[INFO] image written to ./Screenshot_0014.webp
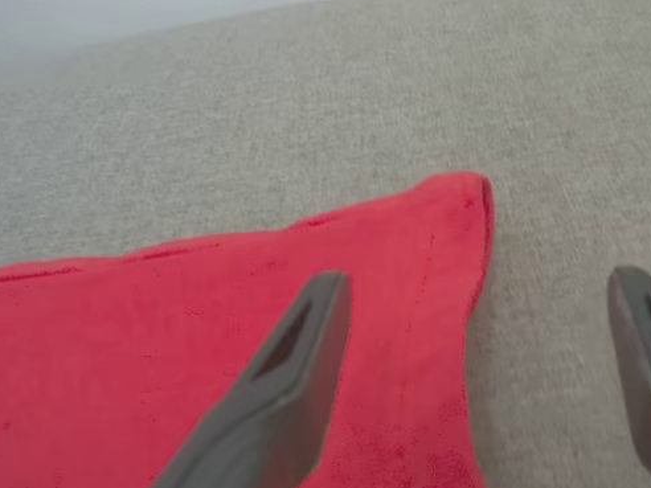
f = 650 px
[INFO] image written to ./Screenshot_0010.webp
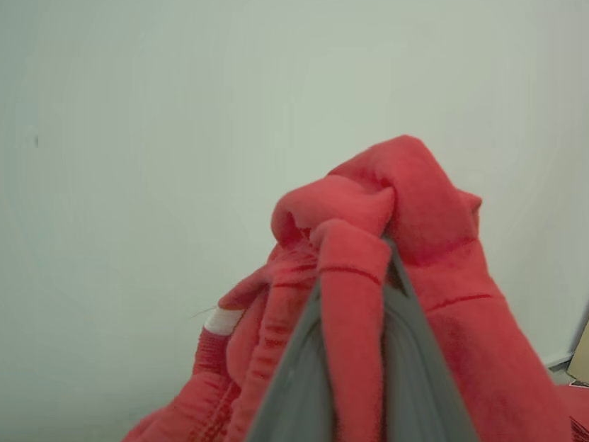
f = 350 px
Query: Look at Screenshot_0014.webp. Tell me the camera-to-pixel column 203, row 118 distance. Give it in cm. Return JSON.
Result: {"result_cm": 20.8}
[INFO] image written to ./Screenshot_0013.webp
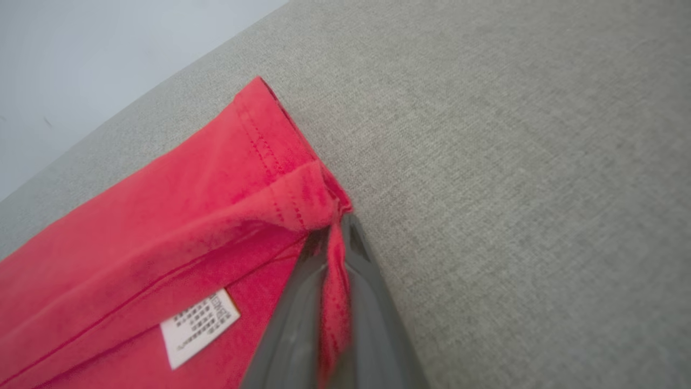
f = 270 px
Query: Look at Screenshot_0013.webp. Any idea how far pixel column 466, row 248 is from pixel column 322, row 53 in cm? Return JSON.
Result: {"result_cm": 13.3}
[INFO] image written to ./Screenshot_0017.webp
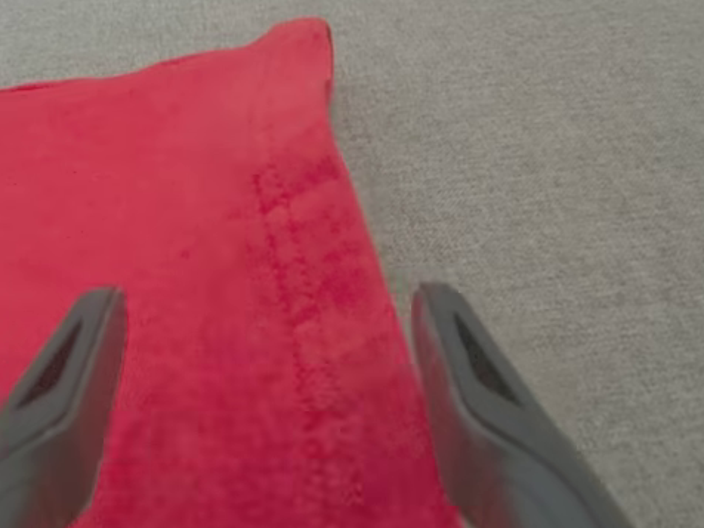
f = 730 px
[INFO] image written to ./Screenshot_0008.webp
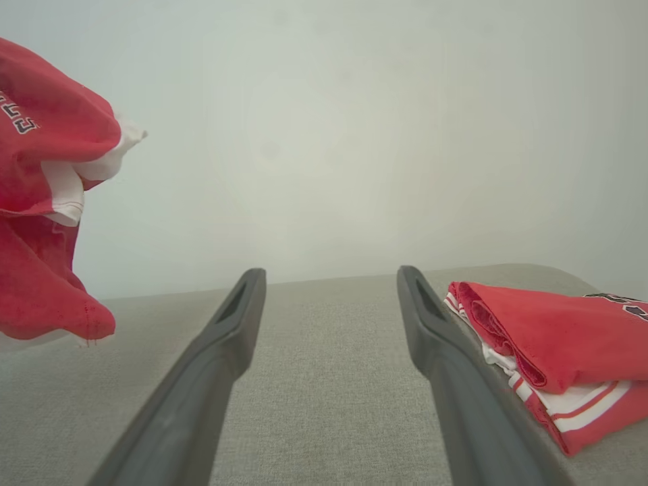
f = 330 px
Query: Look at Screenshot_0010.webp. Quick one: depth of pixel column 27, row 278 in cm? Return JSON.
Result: {"result_cm": 39.7}
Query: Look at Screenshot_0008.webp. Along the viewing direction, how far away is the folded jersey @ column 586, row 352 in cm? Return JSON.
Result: {"result_cm": 24.8}
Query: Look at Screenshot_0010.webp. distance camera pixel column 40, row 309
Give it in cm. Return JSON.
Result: {"result_cm": 40.9}
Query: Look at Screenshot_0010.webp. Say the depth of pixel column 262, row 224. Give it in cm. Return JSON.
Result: {"result_cm": 47.6}
